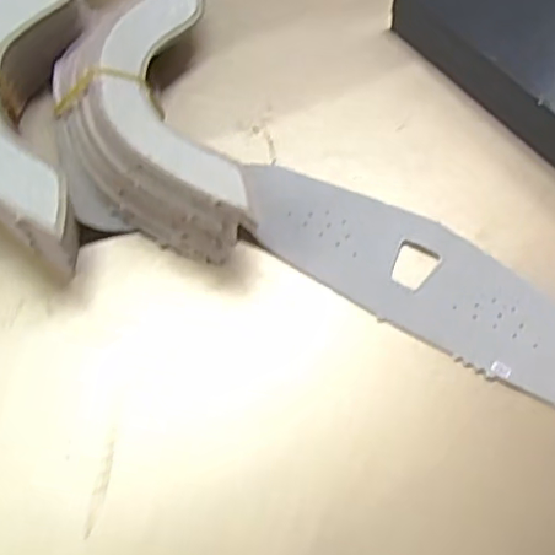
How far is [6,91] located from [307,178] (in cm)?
14.4

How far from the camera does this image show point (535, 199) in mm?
334

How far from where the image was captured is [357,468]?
272 millimetres

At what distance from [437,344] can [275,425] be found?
0.076 metres

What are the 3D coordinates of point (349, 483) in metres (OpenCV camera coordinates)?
(0.028, 0.080, 0.269)

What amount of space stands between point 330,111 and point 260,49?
5.6 centimetres

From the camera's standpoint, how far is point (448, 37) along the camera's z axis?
357mm

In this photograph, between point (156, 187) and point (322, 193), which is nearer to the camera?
point (156, 187)

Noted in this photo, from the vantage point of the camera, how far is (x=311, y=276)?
30.2 cm

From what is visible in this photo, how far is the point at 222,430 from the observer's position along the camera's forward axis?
0.274m

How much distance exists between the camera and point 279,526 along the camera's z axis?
260 millimetres

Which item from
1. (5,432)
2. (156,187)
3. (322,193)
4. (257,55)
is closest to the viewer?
(5,432)

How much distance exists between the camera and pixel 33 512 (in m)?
0.248

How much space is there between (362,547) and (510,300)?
0.122 metres

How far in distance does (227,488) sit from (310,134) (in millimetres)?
174

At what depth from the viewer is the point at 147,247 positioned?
304mm

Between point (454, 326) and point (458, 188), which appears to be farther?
point (458, 188)

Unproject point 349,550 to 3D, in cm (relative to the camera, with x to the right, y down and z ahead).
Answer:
(2.7, 10.2, 25.6)

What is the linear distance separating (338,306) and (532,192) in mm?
119

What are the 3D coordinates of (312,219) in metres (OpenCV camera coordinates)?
(0.016, -0.027, 0.316)

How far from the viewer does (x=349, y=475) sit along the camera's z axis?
27.0 centimetres

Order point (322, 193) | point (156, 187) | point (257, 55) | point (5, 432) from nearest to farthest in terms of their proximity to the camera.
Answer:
point (5, 432) < point (156, 187) < point (322, 193) < point (257, 55)

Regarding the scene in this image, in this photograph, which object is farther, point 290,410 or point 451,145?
point 451,145
